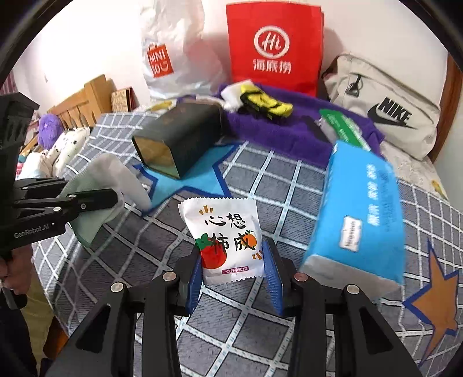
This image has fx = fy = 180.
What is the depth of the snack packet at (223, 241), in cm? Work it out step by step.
True size ≈ 5.6 cm
Opposite edges: (216, 198), (230, 282)
Size in pixels = sqrt((230 - 216)^2 + (282 - 198)^2) = 85 px
Distance = focal length * true size / size in pixels = 180 * 5.6 / 85 = 11.9 cm
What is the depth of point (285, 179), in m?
0.22
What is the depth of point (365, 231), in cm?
10.4
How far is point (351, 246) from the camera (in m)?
0.10
